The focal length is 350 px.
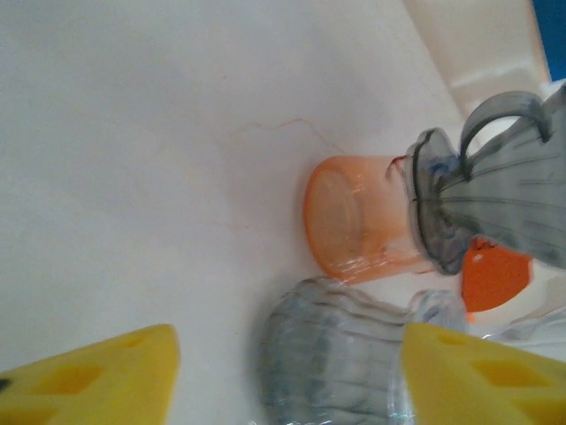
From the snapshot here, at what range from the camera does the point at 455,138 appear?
0.56m

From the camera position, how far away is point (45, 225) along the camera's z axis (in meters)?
0.14

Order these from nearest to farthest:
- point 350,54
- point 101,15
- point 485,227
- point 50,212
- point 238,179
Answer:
point 50,212 → point 101,15 → point 485,227 → point 238,179 → point 350,54

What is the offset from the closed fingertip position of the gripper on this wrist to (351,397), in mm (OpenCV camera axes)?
(30, 52, 68)

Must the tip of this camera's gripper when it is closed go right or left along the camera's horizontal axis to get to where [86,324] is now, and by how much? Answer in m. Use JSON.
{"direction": "left", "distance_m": 0.088}

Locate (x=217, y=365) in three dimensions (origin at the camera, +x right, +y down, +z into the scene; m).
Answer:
(-0.038, 0.087, 0.196)

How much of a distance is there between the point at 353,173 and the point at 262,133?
0.362 feet

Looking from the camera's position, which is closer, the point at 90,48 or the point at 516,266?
the point at 90,48

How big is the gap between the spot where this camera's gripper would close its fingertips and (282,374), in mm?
102

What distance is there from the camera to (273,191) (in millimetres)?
243

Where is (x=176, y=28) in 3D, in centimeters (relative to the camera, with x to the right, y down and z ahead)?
(-6.2, -10.6, 20.0)

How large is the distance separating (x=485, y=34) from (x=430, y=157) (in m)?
0.39

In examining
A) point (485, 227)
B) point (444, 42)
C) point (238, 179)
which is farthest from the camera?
point (444, 42)

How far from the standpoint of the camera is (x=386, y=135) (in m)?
0.38

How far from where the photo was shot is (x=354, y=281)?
29.7 centimetres

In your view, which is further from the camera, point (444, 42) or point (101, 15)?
point (444, 42)

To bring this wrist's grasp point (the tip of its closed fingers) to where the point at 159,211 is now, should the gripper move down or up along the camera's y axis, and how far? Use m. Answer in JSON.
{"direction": "up", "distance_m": 0.035}

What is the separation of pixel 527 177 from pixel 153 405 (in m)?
0.18

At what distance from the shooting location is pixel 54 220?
5.74 inches

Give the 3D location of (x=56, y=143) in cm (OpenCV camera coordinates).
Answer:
(-9.9, -3.0, 14.9)

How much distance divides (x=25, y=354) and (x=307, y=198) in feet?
0.62

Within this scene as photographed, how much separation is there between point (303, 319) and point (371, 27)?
0.34 metres

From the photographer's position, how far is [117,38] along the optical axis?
17.4 cm

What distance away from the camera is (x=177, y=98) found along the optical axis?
0.20m

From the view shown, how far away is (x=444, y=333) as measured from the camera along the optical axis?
8.3 cm

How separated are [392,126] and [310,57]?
145mm
